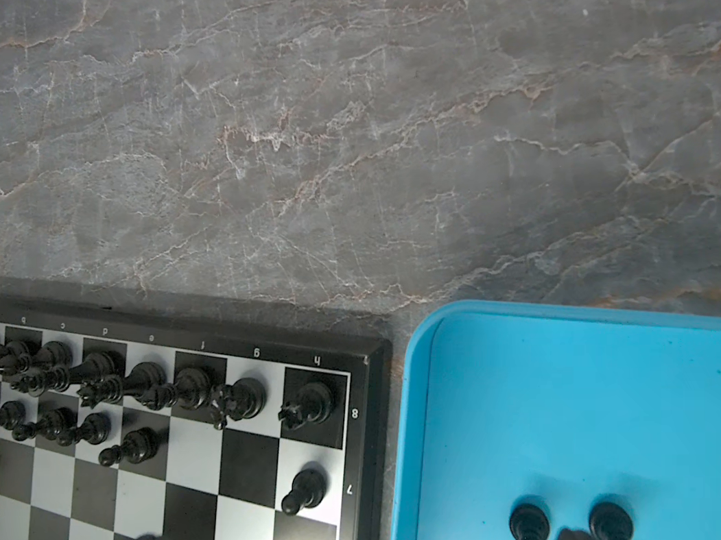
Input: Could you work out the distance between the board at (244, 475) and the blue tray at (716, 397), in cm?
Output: I get 20.0 cm.
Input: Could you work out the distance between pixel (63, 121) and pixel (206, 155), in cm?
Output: I get 11.0 cm.
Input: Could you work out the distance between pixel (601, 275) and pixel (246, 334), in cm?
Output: I get 16.0 cm.
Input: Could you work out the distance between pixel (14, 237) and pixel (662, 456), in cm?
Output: I get 37.1 cm.
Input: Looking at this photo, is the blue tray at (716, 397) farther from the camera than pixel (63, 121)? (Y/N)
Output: N
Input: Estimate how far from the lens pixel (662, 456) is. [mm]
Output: Approximately 174 mm.
